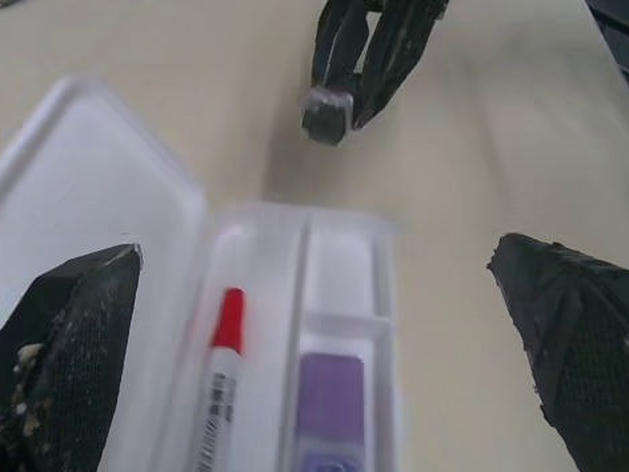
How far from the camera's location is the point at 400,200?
290 millimetres

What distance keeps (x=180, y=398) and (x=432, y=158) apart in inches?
7.85

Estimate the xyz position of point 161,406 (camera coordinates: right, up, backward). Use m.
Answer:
(-0.057, -0.064, -0.196)

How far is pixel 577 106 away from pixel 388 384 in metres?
0.25

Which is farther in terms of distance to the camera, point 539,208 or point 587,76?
point 587,76

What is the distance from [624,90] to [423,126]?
15.6 cm

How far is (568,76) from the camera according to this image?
1.257 feet

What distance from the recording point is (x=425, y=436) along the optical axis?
21.0 cm

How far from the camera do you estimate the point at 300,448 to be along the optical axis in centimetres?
18.8

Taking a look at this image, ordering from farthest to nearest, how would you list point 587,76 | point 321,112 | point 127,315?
point 587,76 → point 321,112 → point 127,315

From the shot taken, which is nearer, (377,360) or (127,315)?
(127,315)

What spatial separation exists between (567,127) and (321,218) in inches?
7.14

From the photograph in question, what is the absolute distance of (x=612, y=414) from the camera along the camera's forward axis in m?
0.07

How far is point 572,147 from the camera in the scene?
0.33 m

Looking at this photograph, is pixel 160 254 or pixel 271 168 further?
pixel 271 168

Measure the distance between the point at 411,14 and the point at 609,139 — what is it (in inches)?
8.18

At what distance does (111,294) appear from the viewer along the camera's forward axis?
8.6 cm

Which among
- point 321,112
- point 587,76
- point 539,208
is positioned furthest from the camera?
point 587,76

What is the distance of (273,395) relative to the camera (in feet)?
0.69

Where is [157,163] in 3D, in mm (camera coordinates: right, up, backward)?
(-72, 34, -237)

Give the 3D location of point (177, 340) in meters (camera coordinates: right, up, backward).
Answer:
(-0.056, -0.043, -0.214)

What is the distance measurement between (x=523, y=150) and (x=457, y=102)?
0.06 metres

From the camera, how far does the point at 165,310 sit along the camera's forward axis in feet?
0.71
